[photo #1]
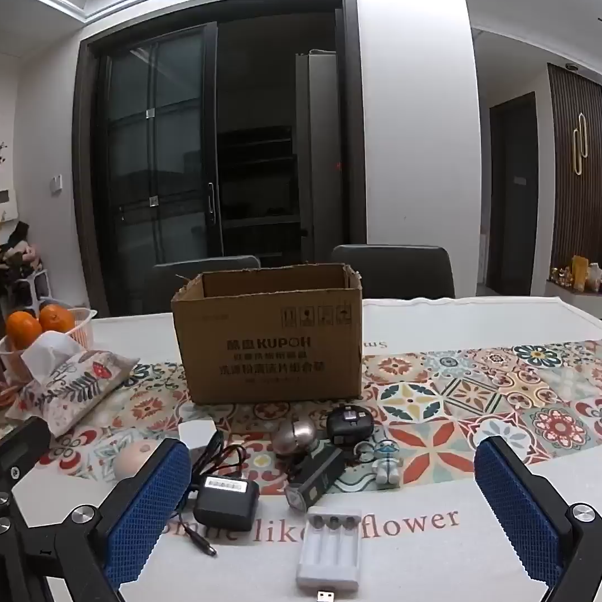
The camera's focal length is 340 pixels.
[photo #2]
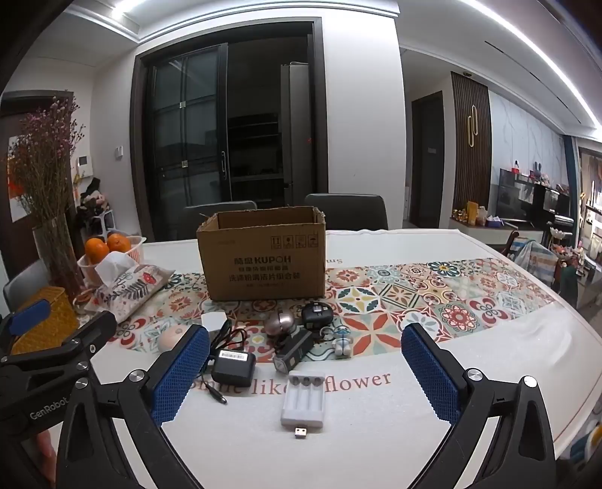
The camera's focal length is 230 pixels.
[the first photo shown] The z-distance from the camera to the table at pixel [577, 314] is 716 millimetres.
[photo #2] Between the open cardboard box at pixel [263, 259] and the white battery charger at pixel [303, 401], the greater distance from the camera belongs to the open cardboard box.
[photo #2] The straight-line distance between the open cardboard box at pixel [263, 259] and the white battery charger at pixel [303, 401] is 244 millimetres.
